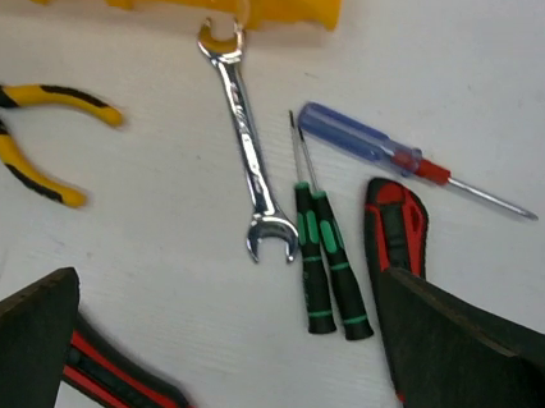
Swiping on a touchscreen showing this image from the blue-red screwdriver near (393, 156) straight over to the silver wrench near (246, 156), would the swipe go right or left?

Left.

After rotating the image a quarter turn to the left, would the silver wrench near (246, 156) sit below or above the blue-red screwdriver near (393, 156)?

Below.

